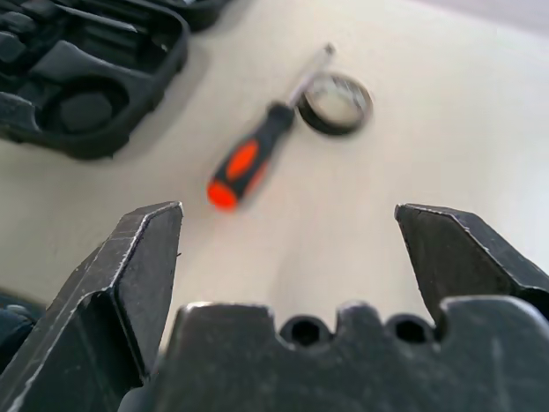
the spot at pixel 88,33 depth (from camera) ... 26.4 cm
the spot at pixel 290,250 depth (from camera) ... 21.4 cm
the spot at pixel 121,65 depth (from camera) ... 25.4 cm
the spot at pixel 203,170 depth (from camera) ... 23.4 cm
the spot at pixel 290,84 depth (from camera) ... 28.5 cm
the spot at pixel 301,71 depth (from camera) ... 29.2 cm
